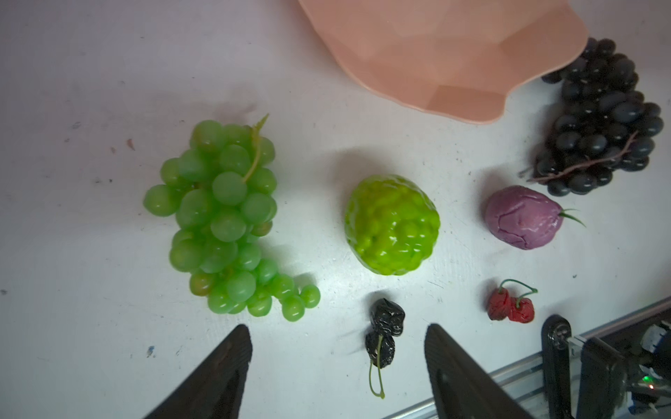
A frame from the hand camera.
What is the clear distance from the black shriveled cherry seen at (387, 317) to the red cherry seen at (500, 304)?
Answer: 10.3cm
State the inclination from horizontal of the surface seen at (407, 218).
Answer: 16°
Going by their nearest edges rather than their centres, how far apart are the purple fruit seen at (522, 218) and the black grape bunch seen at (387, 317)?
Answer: 11.0cm
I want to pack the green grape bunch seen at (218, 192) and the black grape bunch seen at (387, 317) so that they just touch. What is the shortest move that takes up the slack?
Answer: 5.1cm
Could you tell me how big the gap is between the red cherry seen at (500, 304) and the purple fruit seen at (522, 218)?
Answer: 5.2cm
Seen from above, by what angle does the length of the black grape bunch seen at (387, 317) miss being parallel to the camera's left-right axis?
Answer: 73°
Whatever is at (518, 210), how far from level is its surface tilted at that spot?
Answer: 51°
